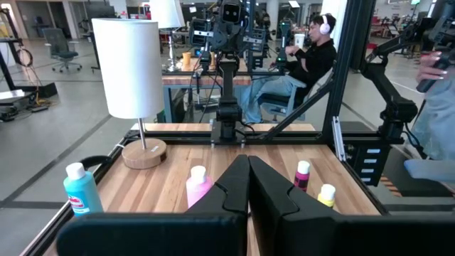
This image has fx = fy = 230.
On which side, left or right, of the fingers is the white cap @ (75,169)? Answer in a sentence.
In the photo, the white cap @ (75,169) is found to the left of the gripper.
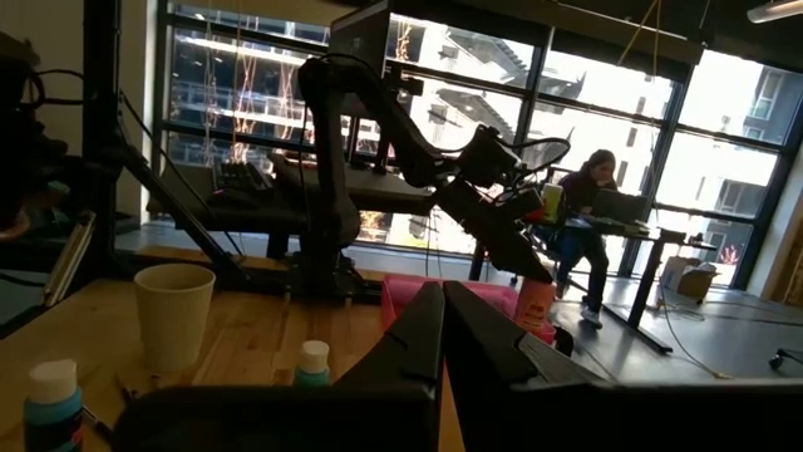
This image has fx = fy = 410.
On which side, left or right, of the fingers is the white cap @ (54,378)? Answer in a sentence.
In the photo, the white cap @ (54,378) is found to the left of the gripper.
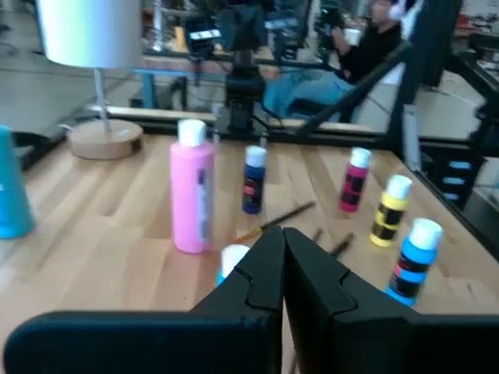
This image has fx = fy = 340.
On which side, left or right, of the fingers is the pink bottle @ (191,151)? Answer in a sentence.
In the photo, the pink bottle @ (191,151) is found to the left of the gripper.
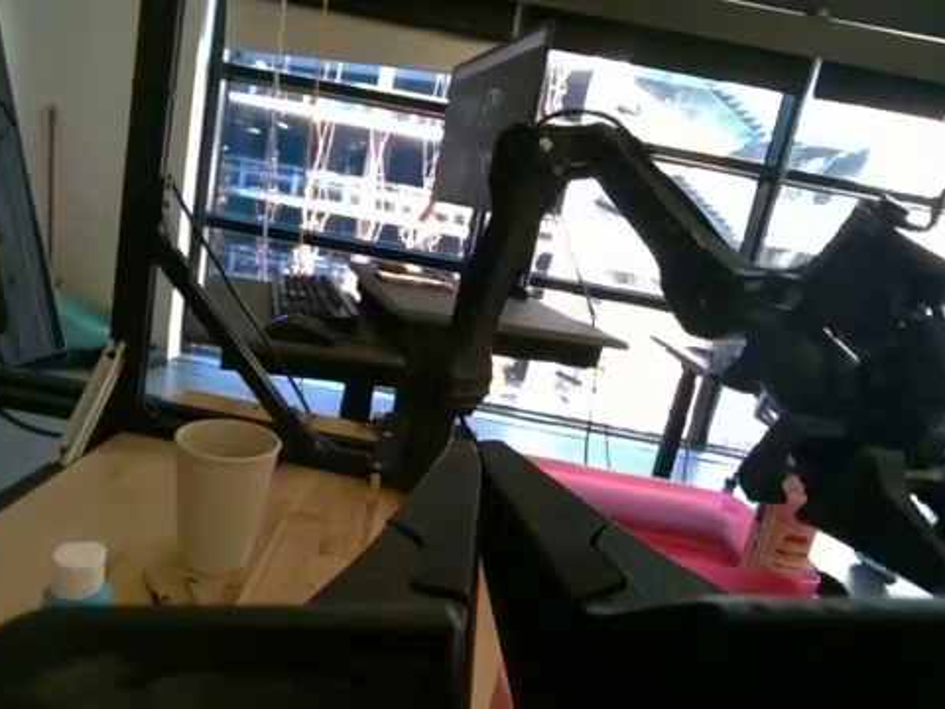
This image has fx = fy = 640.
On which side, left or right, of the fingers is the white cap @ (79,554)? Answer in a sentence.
In the photo, the white cap @ (79,554) is found to the left of the gripper.
